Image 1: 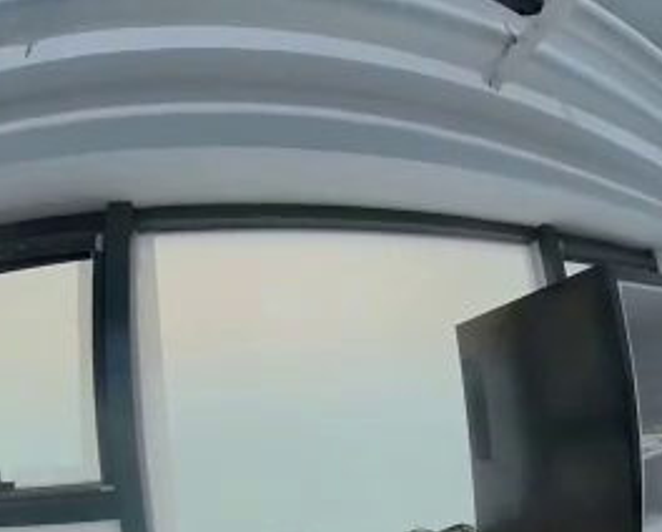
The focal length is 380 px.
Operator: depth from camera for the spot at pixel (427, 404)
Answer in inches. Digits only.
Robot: 47.2
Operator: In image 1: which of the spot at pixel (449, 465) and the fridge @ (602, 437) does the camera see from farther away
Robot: spot at pixel (449, 465)
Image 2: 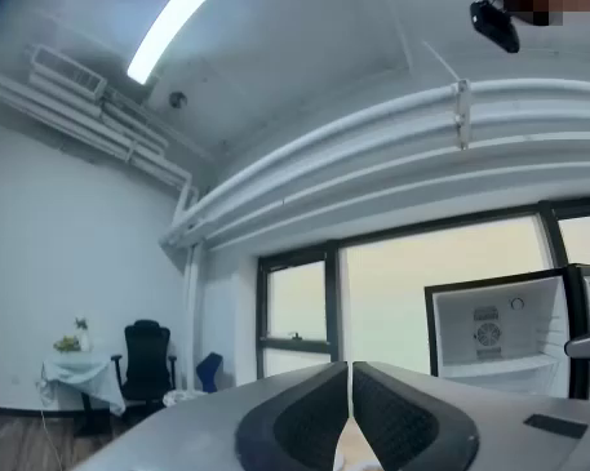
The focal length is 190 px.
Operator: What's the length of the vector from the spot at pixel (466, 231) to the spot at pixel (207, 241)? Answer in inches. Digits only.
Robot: 103.0
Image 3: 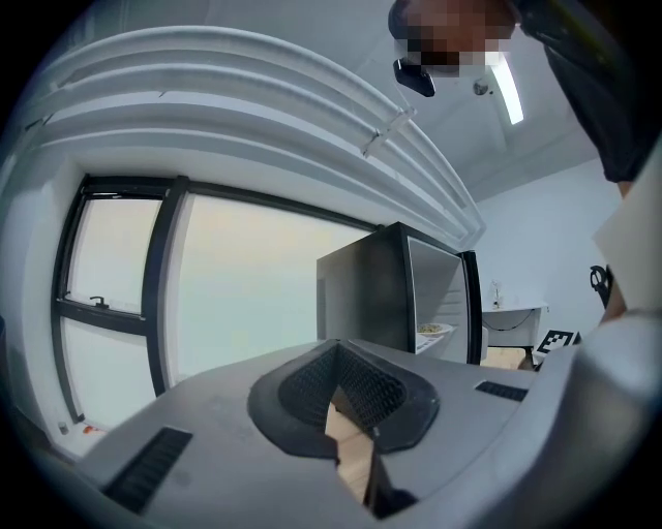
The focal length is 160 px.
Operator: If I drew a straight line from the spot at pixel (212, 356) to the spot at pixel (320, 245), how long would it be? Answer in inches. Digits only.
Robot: 39.7
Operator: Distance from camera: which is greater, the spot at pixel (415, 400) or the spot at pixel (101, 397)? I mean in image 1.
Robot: spot at pixel (415, 400)
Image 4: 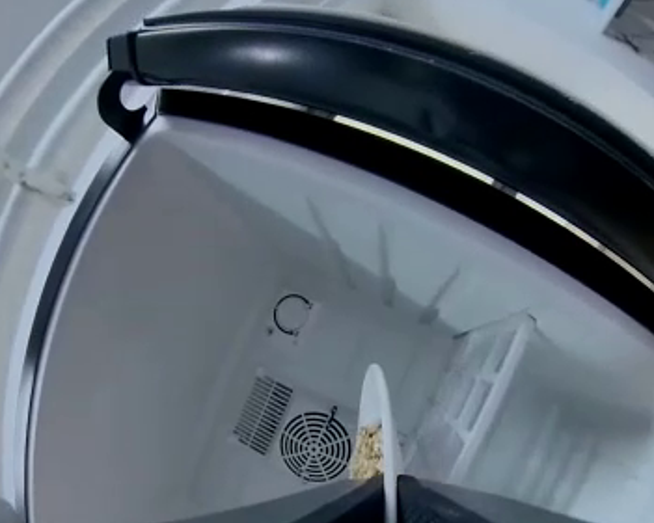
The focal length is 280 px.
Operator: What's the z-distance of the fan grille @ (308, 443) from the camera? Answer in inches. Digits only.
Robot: 10.6
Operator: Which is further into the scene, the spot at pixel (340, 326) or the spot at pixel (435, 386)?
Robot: spot at pixel (340, 326)
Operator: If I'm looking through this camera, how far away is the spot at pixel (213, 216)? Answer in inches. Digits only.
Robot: 8.6
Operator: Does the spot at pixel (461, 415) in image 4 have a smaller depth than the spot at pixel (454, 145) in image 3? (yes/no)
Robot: Yes
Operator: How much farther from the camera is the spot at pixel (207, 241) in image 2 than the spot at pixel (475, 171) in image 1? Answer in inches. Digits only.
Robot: 43.9
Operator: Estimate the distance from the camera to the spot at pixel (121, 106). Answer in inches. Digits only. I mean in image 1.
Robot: 38.6
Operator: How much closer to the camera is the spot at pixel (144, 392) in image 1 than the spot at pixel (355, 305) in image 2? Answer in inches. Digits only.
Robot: 15.9
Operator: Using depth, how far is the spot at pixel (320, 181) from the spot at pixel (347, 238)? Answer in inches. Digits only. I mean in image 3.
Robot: 21.8
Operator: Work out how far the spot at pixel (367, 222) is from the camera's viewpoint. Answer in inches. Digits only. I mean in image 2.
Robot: 51.9
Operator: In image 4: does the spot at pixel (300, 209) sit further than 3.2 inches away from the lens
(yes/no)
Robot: Yes
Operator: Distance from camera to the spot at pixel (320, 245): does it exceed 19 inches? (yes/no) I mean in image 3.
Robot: Yes
